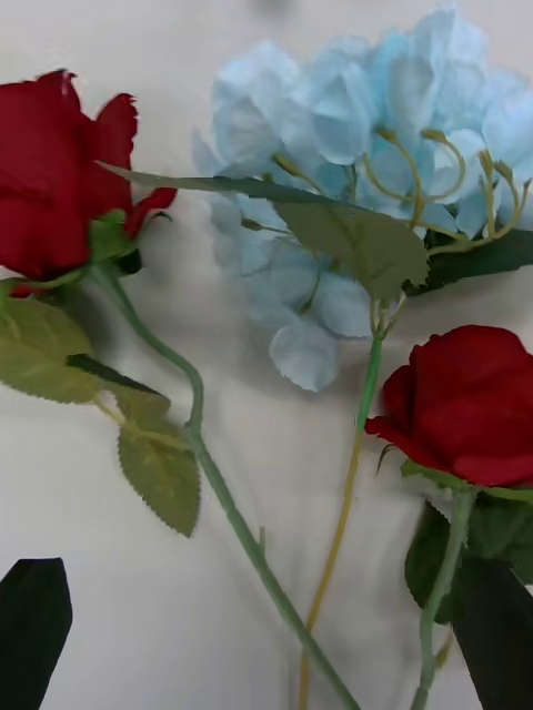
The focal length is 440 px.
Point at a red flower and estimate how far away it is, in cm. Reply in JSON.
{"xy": [469, 403], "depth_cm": 16.7}
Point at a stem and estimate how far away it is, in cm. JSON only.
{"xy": [193, 429], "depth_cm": 20.5}
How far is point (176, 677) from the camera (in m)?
0.200
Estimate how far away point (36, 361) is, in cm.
19.0
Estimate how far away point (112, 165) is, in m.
0.141
